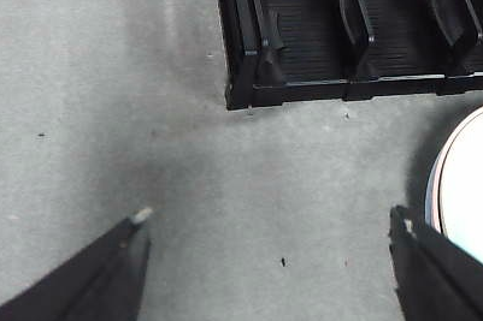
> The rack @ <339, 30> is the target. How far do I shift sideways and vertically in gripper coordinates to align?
Right: 5.3 cm and down: 3.4 cm
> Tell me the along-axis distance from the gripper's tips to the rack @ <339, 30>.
Around 32.1 cm
